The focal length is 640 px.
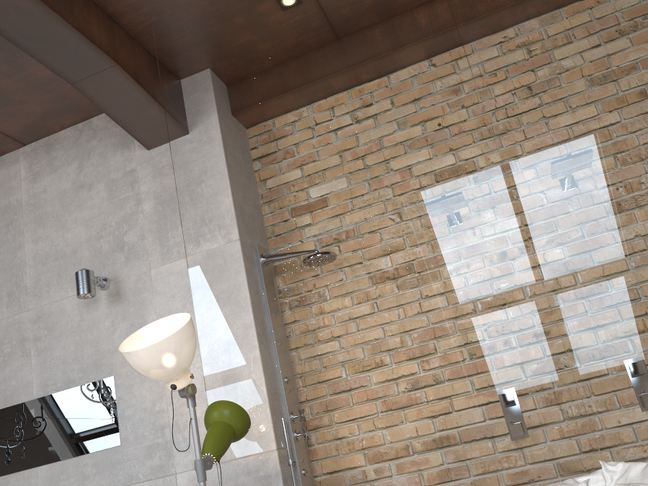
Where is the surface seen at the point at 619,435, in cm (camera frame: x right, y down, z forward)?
(98, 64, 210)

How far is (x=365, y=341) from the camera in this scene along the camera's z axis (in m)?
2.48

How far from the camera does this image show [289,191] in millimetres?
2764

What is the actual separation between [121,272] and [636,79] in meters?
2.81

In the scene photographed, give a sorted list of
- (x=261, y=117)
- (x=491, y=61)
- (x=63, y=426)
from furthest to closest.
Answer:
(x=63, y=426) → (x=261, y=117) → (x=491, y=61)

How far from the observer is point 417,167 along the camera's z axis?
2596 mm

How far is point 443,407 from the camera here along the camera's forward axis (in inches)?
91.1

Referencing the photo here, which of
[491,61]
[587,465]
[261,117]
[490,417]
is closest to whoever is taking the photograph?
[587,465]

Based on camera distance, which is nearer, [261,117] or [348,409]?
[348,409]

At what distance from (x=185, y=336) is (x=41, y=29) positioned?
1713mm

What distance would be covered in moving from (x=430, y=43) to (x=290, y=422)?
1.67 metres

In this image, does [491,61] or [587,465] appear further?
[491,61]

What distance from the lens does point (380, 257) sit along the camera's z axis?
2.55m

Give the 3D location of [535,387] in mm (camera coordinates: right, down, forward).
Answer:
(741, 507, 2230)

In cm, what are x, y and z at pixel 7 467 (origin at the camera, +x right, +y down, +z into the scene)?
(-180, 128, 363)

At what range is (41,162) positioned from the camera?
4163mm

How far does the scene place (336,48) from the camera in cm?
287

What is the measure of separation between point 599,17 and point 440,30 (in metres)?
0.62

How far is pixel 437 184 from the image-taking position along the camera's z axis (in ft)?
8.36

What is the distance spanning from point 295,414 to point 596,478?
3.60 ft

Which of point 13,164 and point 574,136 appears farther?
point 13,164

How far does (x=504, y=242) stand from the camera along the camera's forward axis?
7.87ft

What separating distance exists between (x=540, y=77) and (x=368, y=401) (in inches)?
56.3
